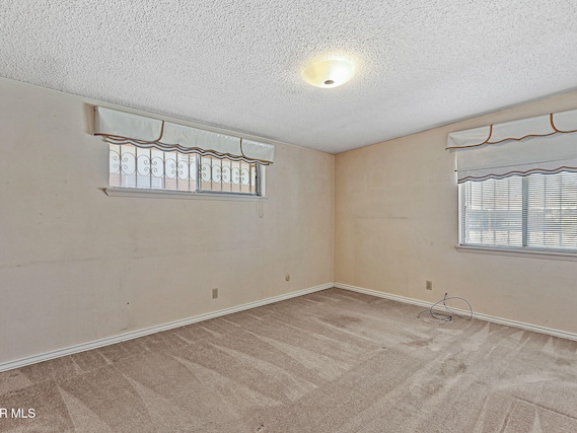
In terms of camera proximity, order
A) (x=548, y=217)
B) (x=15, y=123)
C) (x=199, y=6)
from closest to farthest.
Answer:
(x=199, y=6)
(x=15, y=123)
(x=548, y=217)

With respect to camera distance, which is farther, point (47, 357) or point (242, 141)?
point (242, 141)

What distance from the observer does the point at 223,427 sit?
169 centimetres

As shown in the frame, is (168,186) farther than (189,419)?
Yes

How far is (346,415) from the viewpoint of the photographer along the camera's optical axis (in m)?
1.79

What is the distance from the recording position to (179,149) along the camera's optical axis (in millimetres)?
3280

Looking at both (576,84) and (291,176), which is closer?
(576,84)

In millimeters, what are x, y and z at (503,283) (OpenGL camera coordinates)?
(2360, -734, -3251)

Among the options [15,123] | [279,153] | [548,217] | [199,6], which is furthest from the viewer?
[279,153]

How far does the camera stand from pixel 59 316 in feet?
8.48

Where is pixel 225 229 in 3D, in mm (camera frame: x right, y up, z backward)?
(-784, -164, -3713)

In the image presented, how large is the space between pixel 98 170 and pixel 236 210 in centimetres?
156

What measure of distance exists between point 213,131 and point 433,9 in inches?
103

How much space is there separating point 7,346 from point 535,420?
3730 millimetres

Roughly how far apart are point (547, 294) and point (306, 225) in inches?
116

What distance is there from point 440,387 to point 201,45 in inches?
112

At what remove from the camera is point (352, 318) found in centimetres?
347

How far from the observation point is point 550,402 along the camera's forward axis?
6.21 feet

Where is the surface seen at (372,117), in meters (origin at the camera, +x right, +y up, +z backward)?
(0.95, 1.12, -3.35)

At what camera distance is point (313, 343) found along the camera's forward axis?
2.80 m

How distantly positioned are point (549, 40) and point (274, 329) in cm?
324

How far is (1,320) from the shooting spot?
2.34m

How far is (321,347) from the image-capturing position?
272 cm
